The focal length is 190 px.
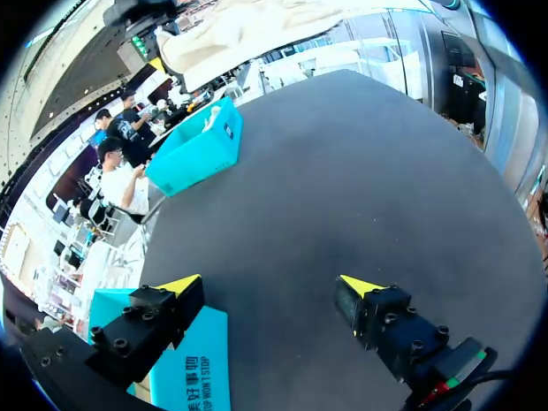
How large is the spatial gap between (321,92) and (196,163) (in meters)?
0.579

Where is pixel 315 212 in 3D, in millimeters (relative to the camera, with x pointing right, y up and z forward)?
(75, -13, 328)

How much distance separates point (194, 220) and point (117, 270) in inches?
60.04

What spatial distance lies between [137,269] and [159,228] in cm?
84.2

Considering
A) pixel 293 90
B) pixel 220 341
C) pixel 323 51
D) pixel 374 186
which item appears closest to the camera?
pixel 220 341

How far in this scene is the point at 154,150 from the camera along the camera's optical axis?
6.552ft

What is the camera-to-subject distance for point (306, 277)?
262 millimetres

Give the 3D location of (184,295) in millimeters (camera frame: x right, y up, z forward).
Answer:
(-46, -47, 81)

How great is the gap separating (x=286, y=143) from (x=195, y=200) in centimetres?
31.1

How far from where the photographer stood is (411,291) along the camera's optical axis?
7.16 inches

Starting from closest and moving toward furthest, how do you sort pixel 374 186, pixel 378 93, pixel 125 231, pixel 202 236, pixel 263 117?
1. pixel 374 186
2. pixel 202 236
3. pixel 378 93
4. pixel 263 117
5. pixel 125 231

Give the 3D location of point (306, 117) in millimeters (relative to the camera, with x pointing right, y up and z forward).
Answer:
(107, 288, 563)

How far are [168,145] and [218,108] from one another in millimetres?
262

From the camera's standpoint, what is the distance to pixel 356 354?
0.163m

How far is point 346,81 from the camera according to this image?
672mm

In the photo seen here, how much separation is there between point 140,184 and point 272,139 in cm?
140.8

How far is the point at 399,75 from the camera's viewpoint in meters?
1.297

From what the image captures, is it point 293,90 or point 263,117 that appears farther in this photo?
point 293,90

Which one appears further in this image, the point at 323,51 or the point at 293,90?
the point at 323,51

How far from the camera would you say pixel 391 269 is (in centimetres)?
21.5

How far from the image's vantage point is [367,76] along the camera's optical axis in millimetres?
649

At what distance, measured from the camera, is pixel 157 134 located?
2.091 metres

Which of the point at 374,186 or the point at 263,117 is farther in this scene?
the point at 263,117
